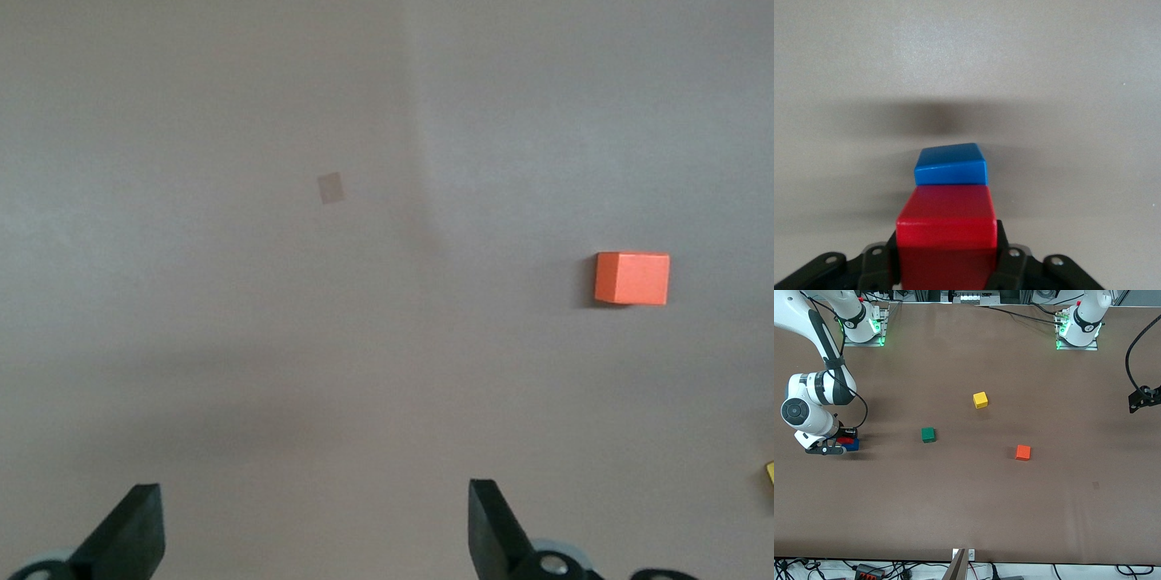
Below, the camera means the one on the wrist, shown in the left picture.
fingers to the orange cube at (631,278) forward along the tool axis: 332 mm
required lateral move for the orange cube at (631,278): Right
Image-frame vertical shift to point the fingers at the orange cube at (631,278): Up
